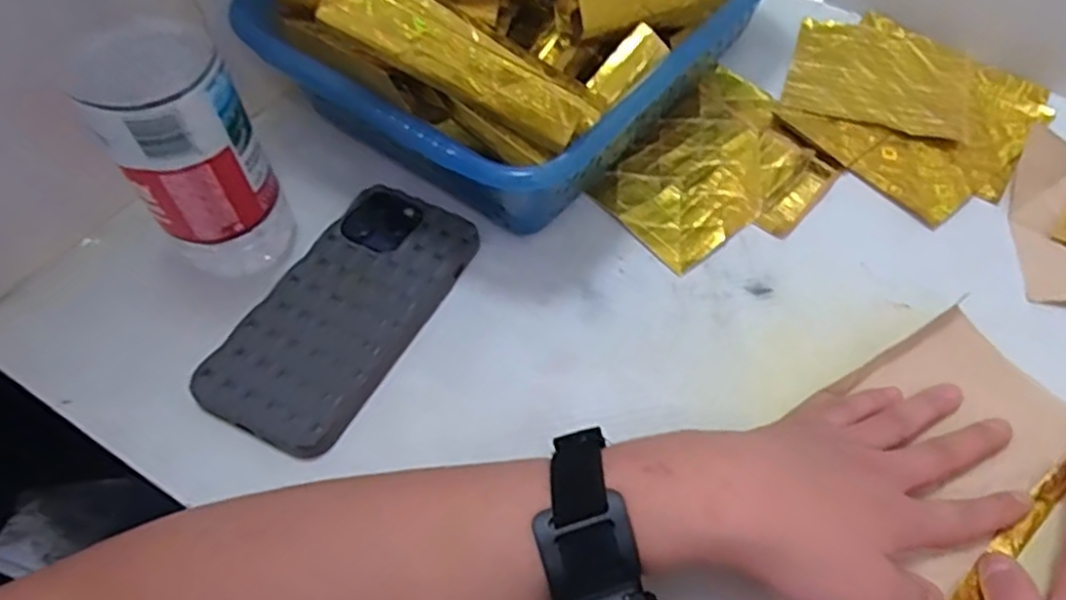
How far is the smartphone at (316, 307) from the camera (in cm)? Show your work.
Edge pixels: (421, 200), (247, 432)
Real size across the line of sight ≈ 16.0 cm
Apparent size = sqrt((421 - 247)^2 + (432 - 200)^2) = 290 px
Focal length ≈ 720 px
Distance = focal length * real size / apparent size = 720 * 16.0 / 290 = 39.7 cm
